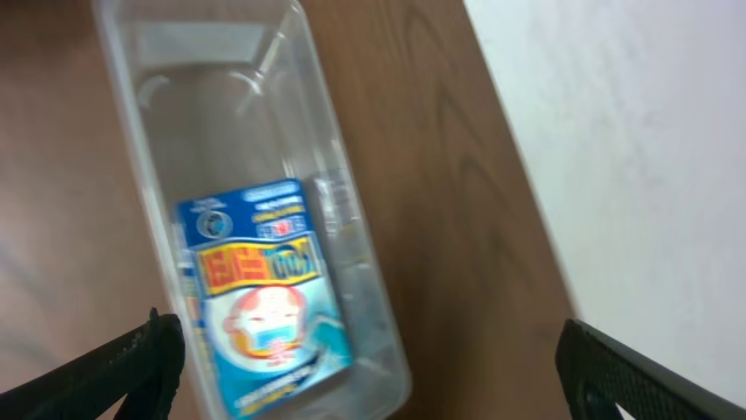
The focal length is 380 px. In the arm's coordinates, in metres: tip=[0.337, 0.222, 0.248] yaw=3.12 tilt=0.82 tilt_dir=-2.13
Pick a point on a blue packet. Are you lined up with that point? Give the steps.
Blue packet: pixel (265, 310)
Spot straight below the gripper: (228, 317)
Gap right in the picture: about 0.027 m
Gap up in the picture: about 0.005 m
Picture right, in the arm's axes = (cos(yaw), sin(yaw)) = (cos(3.12), sin(3.12)) = (-1.000, 0.022)
Picture up, in the arm's axes = (-sin(yaw), cos(yaw)) = (-0.022, -1.000)
Move = gap right * picture right + gap up * picture up = 0.027 * (-1.000, 0.022) + 0.005 * (-0.022, -1.000) = (-0.027, -0.004) m
Goal = tip + move = (0.337, 0.222) + (-0.027, -0.004) = (0.310, 0.218) m
Length of the move = sqrt((-0.027)^2 + (-0.004)^2) = 0.027 m
Lined up (within 0.02 m)? 0.027 >= 0.02, so no
